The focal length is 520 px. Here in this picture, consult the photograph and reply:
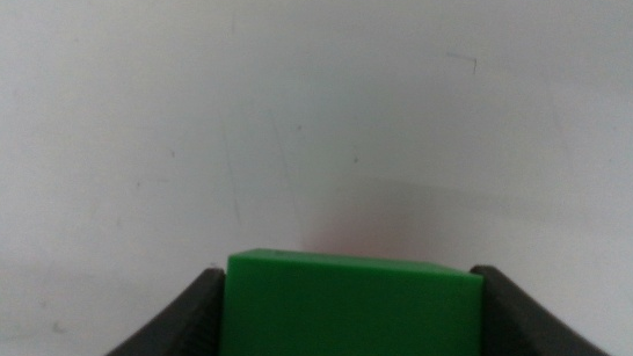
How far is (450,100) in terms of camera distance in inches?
9.29

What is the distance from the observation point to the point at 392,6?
9.40 inches

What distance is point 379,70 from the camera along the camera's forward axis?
23.6 centimetres

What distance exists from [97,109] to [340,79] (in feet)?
0.350

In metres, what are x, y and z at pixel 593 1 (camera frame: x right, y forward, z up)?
(0.128, 0.243, 0.082)

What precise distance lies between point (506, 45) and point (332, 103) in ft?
0.276

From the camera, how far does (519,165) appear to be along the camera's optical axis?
23.4cm

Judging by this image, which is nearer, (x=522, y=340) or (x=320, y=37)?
(x=522, y=340)

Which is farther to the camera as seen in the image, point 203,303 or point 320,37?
point 320,37

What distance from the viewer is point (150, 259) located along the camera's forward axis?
22.3 centimetres

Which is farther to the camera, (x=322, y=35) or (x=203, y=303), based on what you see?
(x=322, y=35)

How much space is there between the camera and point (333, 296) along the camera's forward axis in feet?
0.364

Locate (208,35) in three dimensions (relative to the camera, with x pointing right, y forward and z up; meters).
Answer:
(-0.048, 0.233, 0.064)

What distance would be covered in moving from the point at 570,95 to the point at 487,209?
0.065 meters

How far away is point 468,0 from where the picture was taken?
0.790 ft

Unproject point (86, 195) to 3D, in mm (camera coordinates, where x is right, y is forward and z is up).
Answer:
(-98, 224, -7)

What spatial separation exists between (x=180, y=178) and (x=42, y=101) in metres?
0.068

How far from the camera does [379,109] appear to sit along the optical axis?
0.234 metres

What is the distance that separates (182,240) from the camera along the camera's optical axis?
0.737 ft

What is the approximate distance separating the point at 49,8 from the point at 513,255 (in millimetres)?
231

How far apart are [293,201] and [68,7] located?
13.1cm
